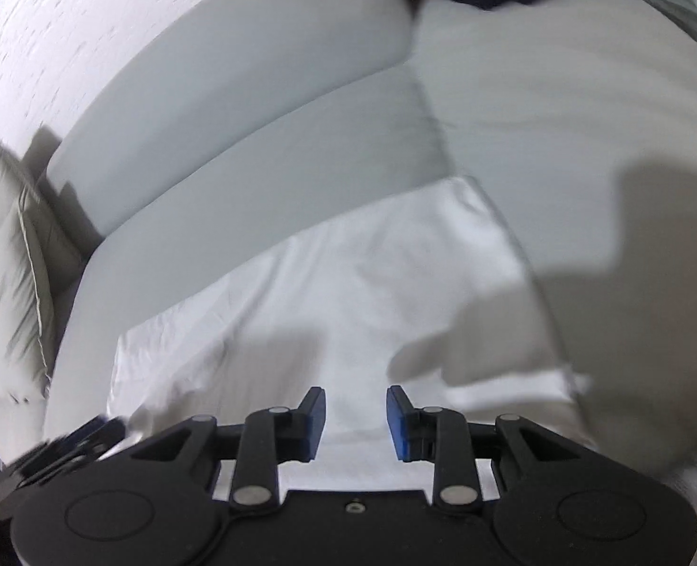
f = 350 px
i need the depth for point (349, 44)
385 millimeters.

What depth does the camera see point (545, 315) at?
156 millimeters.

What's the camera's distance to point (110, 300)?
425 millimeters.

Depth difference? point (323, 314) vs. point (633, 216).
90 millimeters.

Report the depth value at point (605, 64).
144 millimeters.

